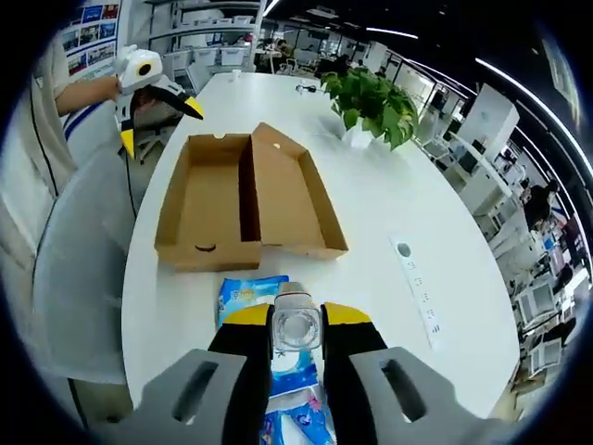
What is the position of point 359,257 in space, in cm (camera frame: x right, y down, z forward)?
(12.5, 7.7, 37.8)

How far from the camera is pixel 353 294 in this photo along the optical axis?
1.069ft

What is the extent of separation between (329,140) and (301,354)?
0.655 m

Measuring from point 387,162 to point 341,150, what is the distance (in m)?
0.195

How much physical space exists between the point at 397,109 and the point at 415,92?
634.7cm

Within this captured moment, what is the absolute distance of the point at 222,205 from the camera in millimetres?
385

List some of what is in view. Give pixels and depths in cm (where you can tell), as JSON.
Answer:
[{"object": "pack", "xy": [251, 302]}, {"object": "clear bottle", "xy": [296, 326]}, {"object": "shoe box", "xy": [219, 209], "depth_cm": 37.7}, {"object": "white desk", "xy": [389, 199], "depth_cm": 52.2}]

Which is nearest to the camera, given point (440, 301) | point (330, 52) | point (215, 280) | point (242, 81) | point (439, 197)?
point (215, 280)

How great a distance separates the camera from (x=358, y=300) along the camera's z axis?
0.319m

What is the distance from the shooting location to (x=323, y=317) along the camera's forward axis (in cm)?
9.7

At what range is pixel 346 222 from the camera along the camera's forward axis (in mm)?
429

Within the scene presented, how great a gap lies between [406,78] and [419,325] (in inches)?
274.15

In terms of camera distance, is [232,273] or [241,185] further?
[241,185]

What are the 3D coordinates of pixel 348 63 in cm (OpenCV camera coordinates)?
(168.7, -513.4, 476.5)

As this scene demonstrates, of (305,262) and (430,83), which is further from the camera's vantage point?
(430,83)

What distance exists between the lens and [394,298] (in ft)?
1.093

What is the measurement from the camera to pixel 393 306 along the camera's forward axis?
32.2cm

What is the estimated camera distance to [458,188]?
8.257 ft
